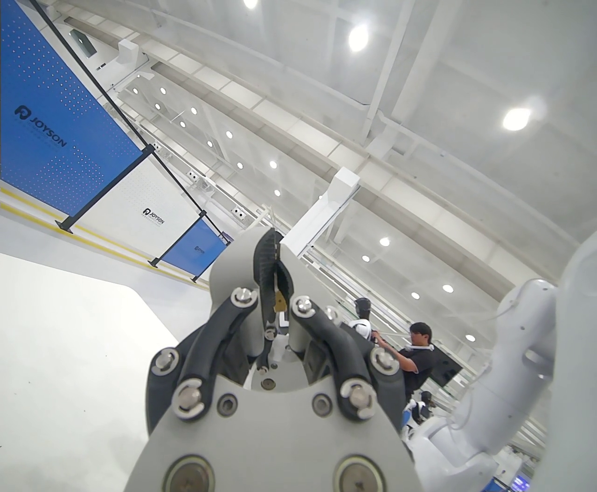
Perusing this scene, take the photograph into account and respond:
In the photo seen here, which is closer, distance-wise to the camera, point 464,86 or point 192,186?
point 464,86

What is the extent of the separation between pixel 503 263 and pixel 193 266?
288.40 inches

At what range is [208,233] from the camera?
13.345 feet

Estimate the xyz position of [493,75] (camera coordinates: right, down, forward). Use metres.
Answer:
(3.539, -2.906, 3.340)

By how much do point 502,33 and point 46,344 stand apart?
5559 millimetres

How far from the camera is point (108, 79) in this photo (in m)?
7.268

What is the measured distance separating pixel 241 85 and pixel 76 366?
9.117 meters

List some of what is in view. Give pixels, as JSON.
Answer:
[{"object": "key", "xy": [279, 302]}]

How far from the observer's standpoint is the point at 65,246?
177.7 cm

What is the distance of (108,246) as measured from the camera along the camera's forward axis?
8.211 ft

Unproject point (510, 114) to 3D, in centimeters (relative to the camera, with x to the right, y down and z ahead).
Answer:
(403.7, -237.4, 356.1)

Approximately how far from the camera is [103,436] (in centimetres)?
25.0

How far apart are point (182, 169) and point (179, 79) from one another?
345.2 cm

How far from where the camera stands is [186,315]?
273.4 cm

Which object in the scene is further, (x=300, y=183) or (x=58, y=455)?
(x=300, y=183)

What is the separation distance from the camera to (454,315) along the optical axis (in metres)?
7.291

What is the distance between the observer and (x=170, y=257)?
11.970 feet

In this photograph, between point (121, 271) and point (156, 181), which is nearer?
point (121, 271)
